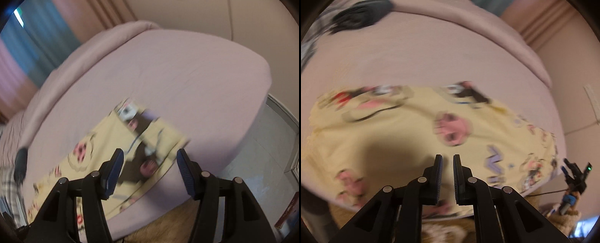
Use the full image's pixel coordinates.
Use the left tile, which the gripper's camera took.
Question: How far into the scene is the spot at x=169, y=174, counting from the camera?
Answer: Roughly 0.147m.

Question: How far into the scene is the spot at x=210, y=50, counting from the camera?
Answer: Roughly 0.249m.

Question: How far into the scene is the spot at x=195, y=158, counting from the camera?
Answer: Roughly 0.145m.

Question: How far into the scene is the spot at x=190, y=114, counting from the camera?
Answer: Roughly 0.182m.

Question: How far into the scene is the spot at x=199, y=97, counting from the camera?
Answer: Roughly 0.192m.

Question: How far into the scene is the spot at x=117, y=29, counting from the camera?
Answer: Roughly 0.548m.

